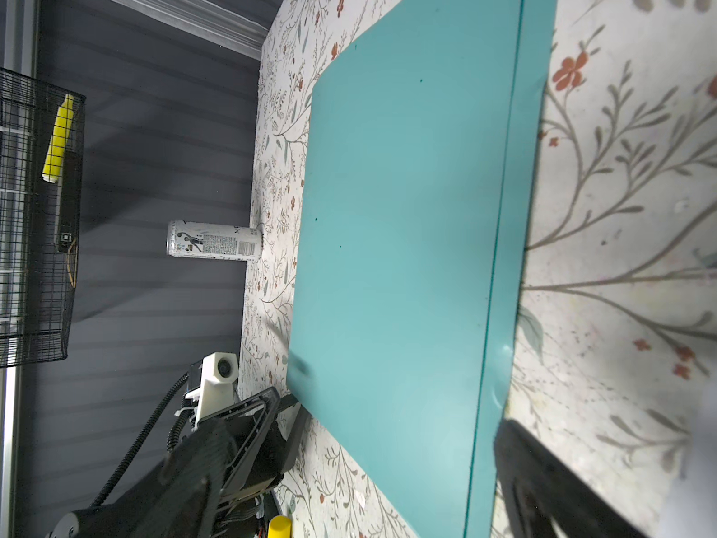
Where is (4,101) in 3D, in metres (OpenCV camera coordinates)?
(-0.552, -0.246, 0.474)

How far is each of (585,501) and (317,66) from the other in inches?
16.31

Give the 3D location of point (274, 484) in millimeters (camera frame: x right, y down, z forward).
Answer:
(-84, 202, 310)

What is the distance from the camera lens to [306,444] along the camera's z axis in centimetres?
33.7

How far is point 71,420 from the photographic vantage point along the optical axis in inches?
23.06

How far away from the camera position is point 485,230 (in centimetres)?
14.9

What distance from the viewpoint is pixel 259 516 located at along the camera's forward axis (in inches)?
16.95

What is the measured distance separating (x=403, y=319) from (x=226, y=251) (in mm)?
415

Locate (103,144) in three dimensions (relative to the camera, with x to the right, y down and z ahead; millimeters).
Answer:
(-473, -216, 564)

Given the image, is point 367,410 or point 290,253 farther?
point 290,253

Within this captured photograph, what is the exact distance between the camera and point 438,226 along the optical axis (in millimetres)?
176

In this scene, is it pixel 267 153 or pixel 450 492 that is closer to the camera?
pixel 450 492

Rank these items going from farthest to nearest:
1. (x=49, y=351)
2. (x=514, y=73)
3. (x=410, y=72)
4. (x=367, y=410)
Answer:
(x=49, y=351) → (x=367, y=410) → (x=410, y=72) → (x=514, y=73)

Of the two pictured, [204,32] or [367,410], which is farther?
[204,32]

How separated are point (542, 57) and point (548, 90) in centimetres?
1.4

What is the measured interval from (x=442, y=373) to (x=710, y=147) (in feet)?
0.435

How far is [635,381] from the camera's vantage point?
0.100 meters

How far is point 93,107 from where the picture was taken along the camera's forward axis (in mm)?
552

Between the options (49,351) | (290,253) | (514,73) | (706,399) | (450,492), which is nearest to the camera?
(706,399)

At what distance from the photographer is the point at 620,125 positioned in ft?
0.344

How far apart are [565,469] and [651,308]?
0.061 meters

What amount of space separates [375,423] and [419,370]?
6.4 cm

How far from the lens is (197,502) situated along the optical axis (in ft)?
0.265
